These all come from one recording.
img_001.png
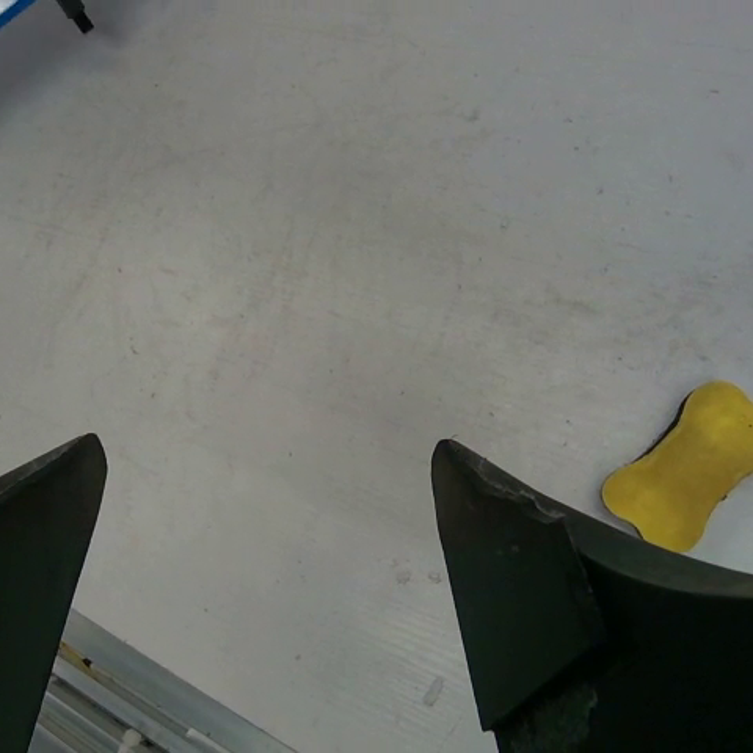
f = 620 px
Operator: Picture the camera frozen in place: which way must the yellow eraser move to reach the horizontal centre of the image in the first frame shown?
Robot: left
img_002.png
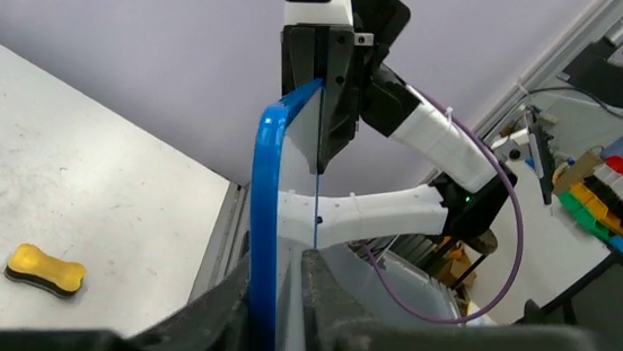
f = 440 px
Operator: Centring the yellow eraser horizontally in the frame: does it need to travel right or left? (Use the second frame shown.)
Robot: right
